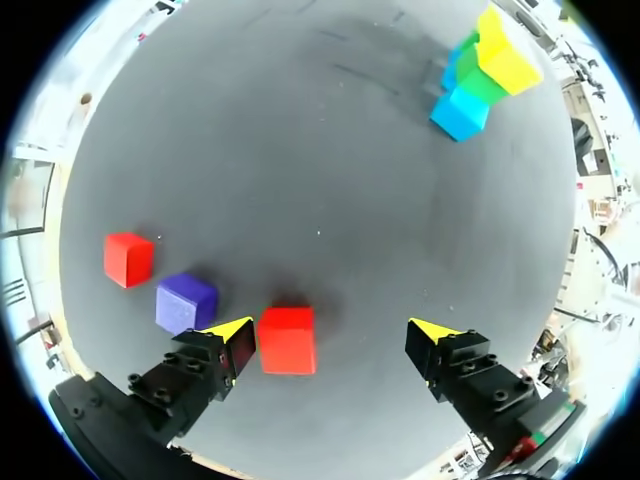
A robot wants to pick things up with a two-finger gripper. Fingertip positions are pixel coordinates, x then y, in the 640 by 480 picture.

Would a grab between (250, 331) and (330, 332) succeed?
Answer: Yes

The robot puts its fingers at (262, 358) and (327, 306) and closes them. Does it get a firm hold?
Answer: Yes

